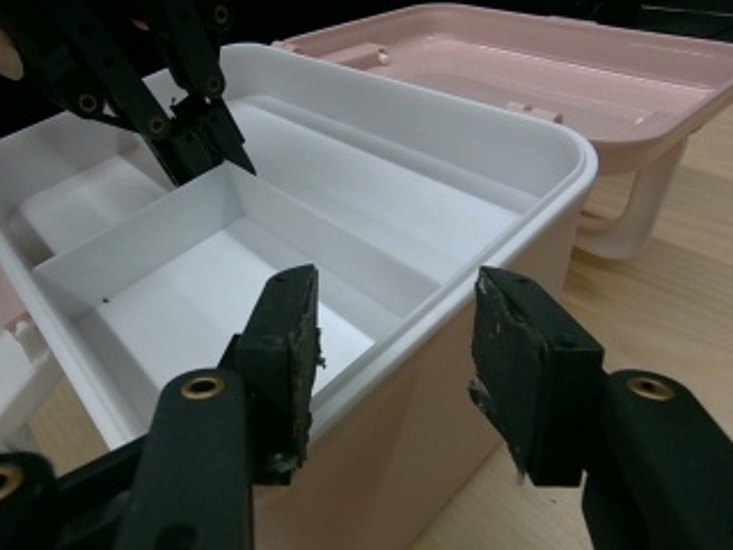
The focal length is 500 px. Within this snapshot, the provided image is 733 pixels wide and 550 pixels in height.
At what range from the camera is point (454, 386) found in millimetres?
135

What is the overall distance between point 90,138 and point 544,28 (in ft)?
0.892

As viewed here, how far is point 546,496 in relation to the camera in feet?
0.674

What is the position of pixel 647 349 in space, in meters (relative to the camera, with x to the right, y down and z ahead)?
(0.139, 0.037, 0.249)

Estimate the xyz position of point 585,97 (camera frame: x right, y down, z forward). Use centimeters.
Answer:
(12.1, -9.8, 27.6)

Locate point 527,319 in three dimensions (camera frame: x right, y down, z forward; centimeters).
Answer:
(2.5, 0.7, 7.7)

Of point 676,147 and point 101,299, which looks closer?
point 101,299

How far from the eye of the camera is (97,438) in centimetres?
25.2

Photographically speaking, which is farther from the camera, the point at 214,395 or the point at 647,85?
the point at 647,85

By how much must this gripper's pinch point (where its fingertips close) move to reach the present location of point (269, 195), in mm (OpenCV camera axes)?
(-42, -35, 70)

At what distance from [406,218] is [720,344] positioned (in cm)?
17.8

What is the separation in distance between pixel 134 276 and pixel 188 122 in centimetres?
5.9

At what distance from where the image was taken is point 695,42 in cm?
26.4

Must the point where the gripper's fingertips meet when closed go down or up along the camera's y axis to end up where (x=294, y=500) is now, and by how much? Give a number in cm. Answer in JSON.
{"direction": "down", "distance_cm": 3.5}

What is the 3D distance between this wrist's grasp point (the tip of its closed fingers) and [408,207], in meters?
0.087

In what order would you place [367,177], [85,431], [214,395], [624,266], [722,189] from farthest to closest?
1. [722,189]
2. [624,266]
3. [85,431]
4. [367,177]
5. [214,395]

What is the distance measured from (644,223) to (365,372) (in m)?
0.217

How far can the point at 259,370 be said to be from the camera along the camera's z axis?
0.069 metres

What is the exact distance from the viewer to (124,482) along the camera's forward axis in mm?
62

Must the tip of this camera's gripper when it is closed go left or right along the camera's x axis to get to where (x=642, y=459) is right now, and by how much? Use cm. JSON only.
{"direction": "right", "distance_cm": 2.5}

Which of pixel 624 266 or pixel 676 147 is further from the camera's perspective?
pixel 624 266

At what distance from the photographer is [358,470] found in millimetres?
106

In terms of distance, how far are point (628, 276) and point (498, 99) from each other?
0.125 meters

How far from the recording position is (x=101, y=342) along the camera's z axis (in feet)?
0.520

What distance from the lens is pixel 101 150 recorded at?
0.242m

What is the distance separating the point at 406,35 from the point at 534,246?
0.905ft

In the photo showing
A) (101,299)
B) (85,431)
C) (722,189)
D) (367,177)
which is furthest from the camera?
(722,189)
